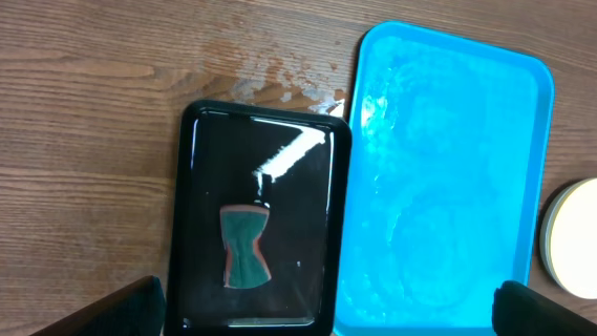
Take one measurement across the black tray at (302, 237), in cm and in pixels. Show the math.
True size: about 19.2 cm
Edges: (174, 223), (340, 239)
Apparent size = sqrt((340 - 174)^2 + (239 - 223)^2) = 167 px
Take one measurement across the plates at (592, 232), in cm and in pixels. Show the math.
True size: about 18.7 cm
Edges: (592, 177), (592, 298)
Apparent size = 298 - 177 = 121 px
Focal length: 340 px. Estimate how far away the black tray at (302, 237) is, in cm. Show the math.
Depth = focal length * true size / apparent size = 340 * 19.2 / 167 = 39.1 cm
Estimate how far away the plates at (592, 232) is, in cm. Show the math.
Depth = focal length * true size / apparent size = 340 * 18.7 / 121 = 52.5 cm
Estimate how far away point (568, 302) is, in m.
0.539
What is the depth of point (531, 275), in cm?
51.7
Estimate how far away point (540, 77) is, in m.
0.492
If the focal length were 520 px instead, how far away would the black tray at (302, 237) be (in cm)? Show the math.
Depth = focal length * true size / apparent size = 520 * 19.2 / 167 = 59.8 cm
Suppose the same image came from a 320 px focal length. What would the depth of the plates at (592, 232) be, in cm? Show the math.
Depth = focal length * true size / apparent size = 320 * 18.7 / 121 = 49.5 cm
